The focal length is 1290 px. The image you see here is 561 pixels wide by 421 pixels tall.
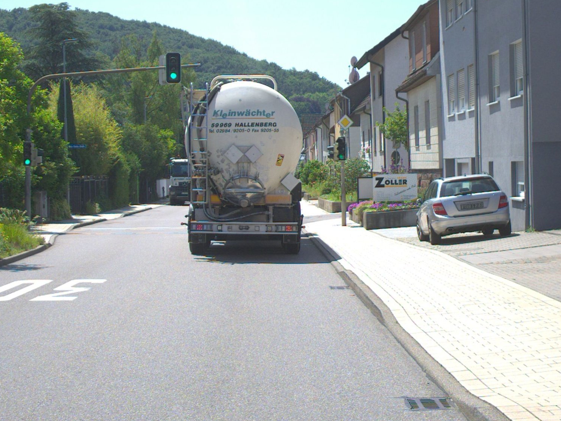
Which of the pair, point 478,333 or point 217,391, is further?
point 478,333

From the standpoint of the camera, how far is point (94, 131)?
69234 mm

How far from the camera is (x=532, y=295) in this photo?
15878mm

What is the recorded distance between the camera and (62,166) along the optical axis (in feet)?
169

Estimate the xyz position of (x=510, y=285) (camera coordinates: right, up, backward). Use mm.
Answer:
(3070, -994, -17143)

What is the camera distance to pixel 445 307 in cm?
1532

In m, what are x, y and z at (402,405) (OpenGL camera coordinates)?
(0.88, -1.39, -9.26)

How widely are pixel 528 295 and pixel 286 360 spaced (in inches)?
203

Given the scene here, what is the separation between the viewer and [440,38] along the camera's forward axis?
43.9 m

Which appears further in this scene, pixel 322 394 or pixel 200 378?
pixel 200 378

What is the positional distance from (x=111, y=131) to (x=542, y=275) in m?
53.9

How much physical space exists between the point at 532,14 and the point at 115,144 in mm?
45073

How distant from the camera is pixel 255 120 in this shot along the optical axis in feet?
87.3

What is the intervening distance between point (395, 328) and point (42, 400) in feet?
18.9

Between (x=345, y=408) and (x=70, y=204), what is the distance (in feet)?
160

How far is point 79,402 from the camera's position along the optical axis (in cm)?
928

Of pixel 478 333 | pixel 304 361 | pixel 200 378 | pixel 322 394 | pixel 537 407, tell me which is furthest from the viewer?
pixel 478 333

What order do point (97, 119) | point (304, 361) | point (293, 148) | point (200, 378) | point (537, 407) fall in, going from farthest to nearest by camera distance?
point (97, 119)
point (293, 148)
point (304, 361)
point (200, 378)
point (537, 407)

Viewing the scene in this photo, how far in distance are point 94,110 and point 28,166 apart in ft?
71.6

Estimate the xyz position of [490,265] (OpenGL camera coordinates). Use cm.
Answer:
(343, -89, -2095)

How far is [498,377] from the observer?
10053 mm

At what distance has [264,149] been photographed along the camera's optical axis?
87.7ft

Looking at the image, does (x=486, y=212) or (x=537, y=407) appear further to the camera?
(x=486, y=212)
